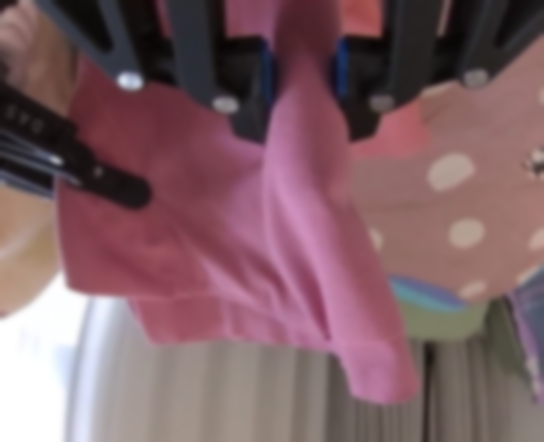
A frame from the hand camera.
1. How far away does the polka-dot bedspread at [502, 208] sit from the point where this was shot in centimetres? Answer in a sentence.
Seen from the camera, the polka-dot bedspread at [502, 208] lies at a depth of 42.1 cm.
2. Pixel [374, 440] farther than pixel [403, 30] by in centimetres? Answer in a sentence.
Seen from the camera, pixel [374, 440] lies further off than pixel [403, 30] by about 64.1 cm.
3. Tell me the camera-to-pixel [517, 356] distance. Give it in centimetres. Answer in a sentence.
Along the camera's viewing axis, pixel [517, 356] is 76.4 cm out.
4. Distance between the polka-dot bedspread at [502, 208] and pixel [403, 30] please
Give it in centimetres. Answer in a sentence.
The distance separating the polka-dot bedspread at [502, 208] and pixel [403, 30] is roughly 51.3 cm.
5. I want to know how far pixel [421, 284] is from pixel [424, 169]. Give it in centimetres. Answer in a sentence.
In the real scene, pixel [421, 284] and pixel [424, 169] are separated by 33.0 cm, point to point.
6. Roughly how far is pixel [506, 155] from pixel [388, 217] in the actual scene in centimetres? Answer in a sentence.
Measured in 3D, the distance from pixel [506, 155] to pixel [388, 217] is 20.8 cm.
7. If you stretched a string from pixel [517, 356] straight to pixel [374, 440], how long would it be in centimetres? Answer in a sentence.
Between pixel [517, 356] and pixel [374, 440], the distance is 59.1 cm.
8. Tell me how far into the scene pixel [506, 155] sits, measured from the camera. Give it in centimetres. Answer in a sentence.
Looking through the camera, pixel [506, 155] is about 34.0 cm away.
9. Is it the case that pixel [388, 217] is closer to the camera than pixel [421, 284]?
yes
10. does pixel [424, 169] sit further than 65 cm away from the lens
no
